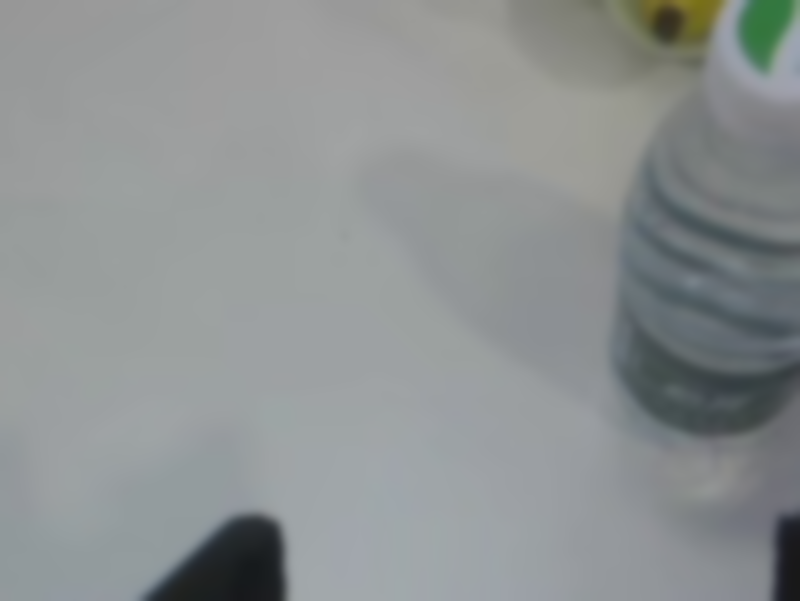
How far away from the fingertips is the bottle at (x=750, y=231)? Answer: 129 millimeters.
